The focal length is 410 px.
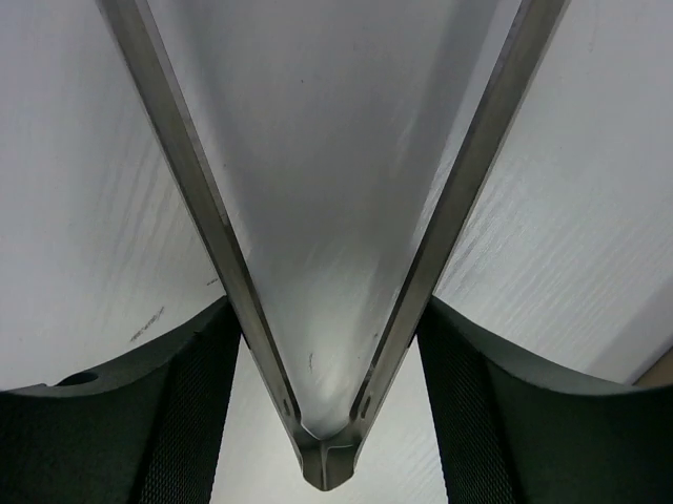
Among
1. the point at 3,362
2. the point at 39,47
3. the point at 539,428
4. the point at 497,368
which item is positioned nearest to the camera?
the point at 539,428

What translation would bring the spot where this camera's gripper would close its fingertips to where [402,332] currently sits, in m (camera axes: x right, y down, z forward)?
(0.028, 0.011, 0.007)

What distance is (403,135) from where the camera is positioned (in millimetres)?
124

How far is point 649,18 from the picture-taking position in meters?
0.110

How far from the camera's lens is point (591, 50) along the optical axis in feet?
0.370

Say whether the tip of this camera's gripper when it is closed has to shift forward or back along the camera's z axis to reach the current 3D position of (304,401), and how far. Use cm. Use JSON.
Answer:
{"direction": "forward", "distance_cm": 2.9}

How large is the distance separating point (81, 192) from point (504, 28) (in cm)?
13.5

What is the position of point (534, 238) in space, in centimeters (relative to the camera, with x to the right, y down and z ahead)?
(6.8, -0.5, 14.1)

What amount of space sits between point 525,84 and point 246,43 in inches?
3.11

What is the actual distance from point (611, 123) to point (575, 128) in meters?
0.011

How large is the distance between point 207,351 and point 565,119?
122 millimetres

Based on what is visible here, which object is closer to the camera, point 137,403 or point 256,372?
point 137,403

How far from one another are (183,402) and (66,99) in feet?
0.303

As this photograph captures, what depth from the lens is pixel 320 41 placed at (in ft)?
0.364

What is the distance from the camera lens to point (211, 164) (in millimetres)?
127

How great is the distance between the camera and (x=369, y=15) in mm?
108

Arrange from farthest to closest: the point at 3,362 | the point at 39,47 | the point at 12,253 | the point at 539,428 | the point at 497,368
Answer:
the point at 3,362
the point at 12,253
the point at 39,47
the point at 497,368
the point at 539,428

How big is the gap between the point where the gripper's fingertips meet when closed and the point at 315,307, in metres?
0.007

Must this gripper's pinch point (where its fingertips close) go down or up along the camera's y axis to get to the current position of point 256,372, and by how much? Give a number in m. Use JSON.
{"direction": "down", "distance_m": 0.030}

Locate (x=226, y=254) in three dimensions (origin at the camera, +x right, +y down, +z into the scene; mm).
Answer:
(-38, 0, 140)

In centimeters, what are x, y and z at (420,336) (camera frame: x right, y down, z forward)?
(3.0, 3.0, 15.1)

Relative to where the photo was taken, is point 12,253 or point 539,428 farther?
point 12,253

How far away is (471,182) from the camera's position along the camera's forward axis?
0.429ft

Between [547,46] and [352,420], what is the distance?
15.8cm

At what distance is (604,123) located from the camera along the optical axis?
123mm

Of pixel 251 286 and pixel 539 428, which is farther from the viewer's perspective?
pixel 251 286

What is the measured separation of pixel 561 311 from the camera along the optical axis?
0.157 metres
